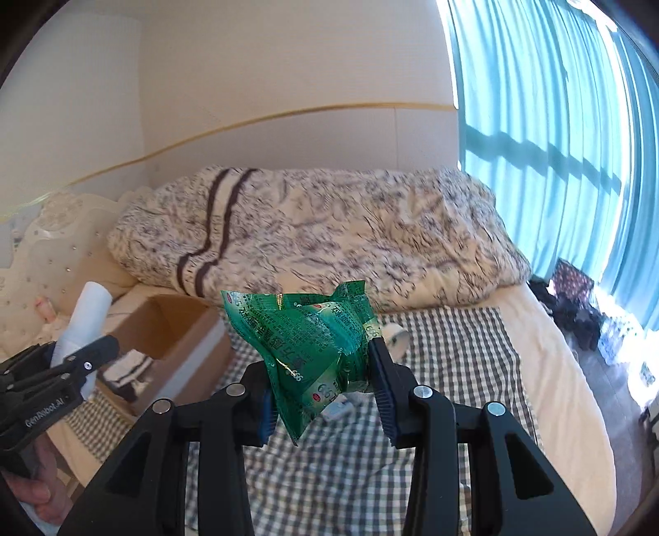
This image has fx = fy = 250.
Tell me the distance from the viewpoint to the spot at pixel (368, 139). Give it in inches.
The depth is 44.7 in.
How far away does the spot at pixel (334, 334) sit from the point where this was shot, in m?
Around 0.104 m.
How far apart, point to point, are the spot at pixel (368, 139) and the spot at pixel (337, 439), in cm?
About 125.0 cm.
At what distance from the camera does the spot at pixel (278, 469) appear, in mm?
296 mm.
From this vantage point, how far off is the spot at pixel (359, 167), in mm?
Approximately 1214 mm.
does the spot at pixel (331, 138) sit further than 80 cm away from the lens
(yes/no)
yes
